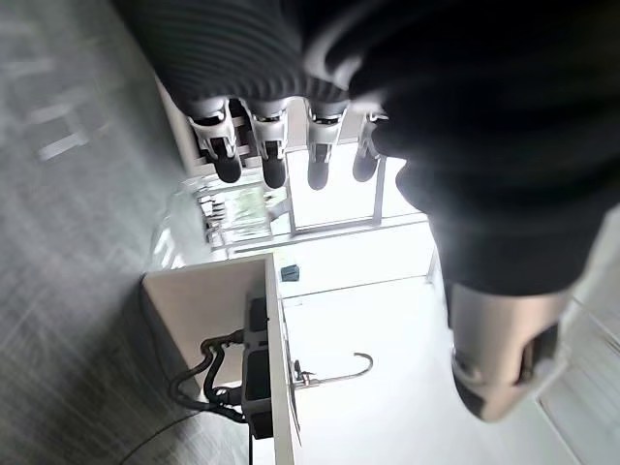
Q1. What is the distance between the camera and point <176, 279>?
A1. Roughly 151.1 cm.

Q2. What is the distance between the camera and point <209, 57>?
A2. Roughly 6.1 cm.

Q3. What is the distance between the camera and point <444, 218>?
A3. Roughly 6.0 cm.

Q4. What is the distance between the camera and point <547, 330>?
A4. Roughly 6.1 cm.

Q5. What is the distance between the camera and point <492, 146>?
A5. Roughly 4.8 cm.

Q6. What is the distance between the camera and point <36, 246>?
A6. Roughly 88.8 cm.

